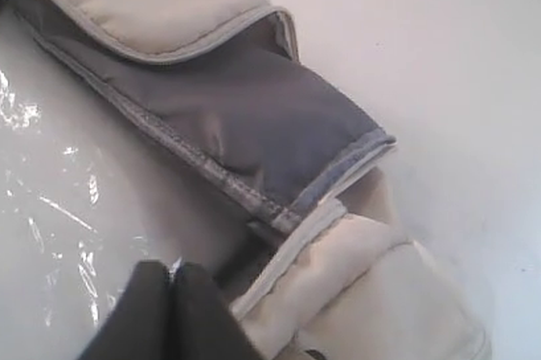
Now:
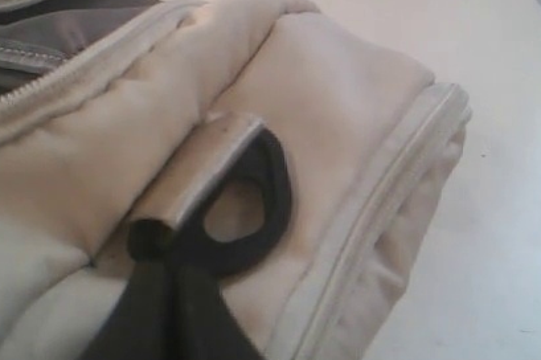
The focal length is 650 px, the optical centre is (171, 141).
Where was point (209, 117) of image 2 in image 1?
[299, 334]
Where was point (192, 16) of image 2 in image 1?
[309, 254]
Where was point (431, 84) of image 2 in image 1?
[467, 344]
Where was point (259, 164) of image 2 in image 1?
out of view
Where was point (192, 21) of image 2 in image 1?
[307, 262]
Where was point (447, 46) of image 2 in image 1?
out of view
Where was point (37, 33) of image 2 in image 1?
[189, 125]
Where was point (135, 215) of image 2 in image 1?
out of view
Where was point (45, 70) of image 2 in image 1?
[187, 159]
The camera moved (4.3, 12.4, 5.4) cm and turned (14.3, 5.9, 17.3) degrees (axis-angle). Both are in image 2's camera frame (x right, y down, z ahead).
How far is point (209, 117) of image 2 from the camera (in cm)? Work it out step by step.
Match in image 1: (299, 334)
Lens distortion: small
With the camera's turn undone = (299, 334) rotated by (-14.3, -5.9, -17.3) degrees = (322, 477)
Disparity in y = 477 - 117 = 360 px
Pixels from centre = 477 - 141 = 336 px
Depth = (focal length · move down - pixels from centre · move ahead) / disparity = (650 · 12.4 - 336 · 5.4) / 360 = (8060 - 1814.4) / 360 = 6245.6 / 360 = 17.3 cm
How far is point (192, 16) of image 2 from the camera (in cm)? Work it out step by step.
Match in image 1: (309, 254)
Lens distortion: small
With the camera's turn undone = (309, 254) rotated by (-14.3, -5.9, -17.3) degrees = (302, 386)
Disparity in y = 386 - 16 = 370 px
Pixels from centre = 386 - 141 = 245 px
Depth = (focal length · move down - pixels from centre · move ahead) / disparity = (650 · 12.4 - 245 · 5.4) / 370 = (8060 - 1323) / 370 = 6737 / 370 = 18.2 cm
